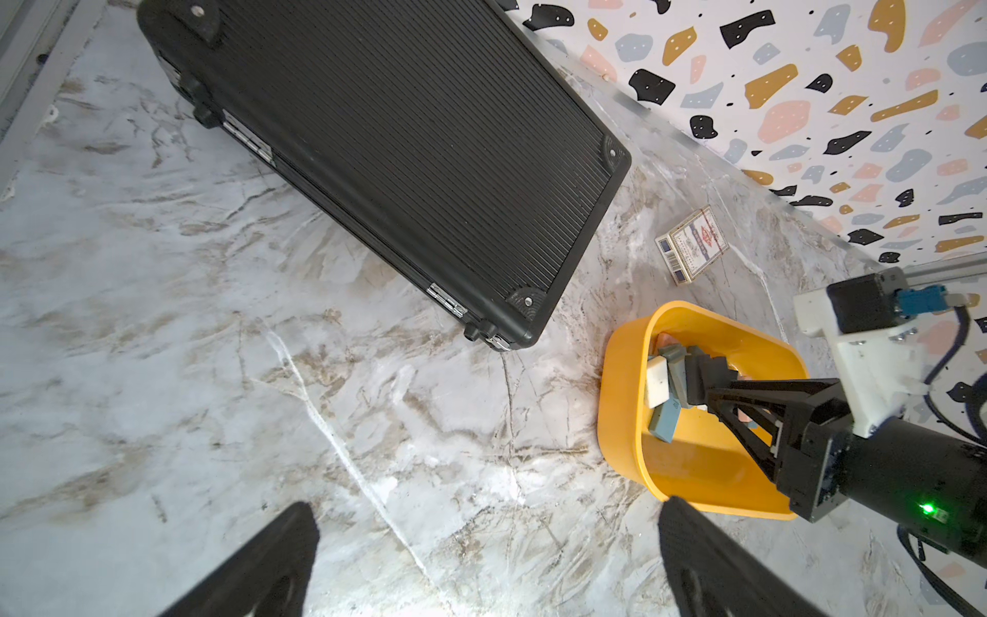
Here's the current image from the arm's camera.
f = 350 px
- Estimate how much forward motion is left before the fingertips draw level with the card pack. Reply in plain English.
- The along-axis distance from the fingertips to the card pack works out to 32.7 cm.
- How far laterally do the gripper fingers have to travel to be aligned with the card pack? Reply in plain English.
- Measured left/right from the fingertips, the card pack sits 23.2 cm right.
